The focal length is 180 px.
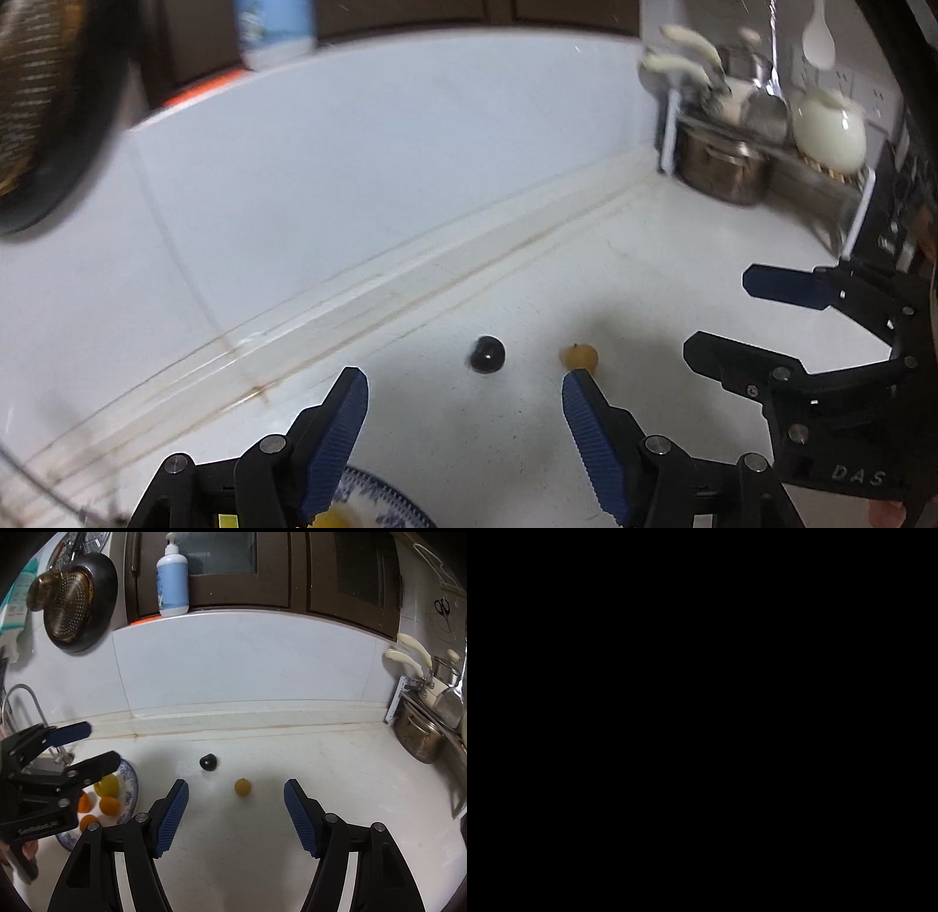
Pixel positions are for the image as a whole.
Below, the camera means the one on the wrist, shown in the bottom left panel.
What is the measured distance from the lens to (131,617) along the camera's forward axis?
0.286 meters

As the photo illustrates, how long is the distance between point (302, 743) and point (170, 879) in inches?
13.51

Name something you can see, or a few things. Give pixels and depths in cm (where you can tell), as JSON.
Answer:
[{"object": "soap bottle", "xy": [173, 581]}, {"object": "strainer", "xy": [76, 602]}, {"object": "steel pot", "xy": [420, 737]}, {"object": "yellow fruit", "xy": [107, 784], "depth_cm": 22.7}, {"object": "small dark round fruit", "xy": [208, 762], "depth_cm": 29.6}, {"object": "blue-patterned plate", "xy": [131, 780], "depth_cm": 26.9}]

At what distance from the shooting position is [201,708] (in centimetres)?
37.6

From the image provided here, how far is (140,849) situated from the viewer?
0.052 m

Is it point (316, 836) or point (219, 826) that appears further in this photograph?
point (219, 826)

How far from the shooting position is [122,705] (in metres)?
0.350

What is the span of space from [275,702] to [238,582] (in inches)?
10.95

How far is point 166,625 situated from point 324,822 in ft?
1.139

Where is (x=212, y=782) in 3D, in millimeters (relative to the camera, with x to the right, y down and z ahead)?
(-39, 81, 289)

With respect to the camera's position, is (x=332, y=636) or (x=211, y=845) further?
(x=332, y=636)

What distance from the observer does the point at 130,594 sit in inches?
9.93

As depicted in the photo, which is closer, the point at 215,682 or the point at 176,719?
the point at 215,682

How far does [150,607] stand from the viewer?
283mm

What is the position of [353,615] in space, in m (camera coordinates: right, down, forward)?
(0.296, -0.299, 0.311)

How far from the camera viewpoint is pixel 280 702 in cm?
38.4

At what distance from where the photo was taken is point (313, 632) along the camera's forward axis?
0.290 meters

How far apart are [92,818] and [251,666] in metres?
0.382
